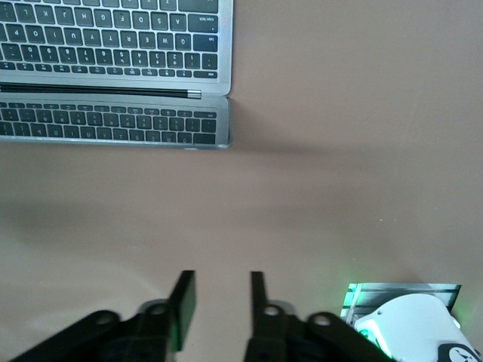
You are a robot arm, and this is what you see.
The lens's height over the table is 14 inches.
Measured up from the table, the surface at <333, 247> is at 0 inches.
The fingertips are 9 inches off the table.
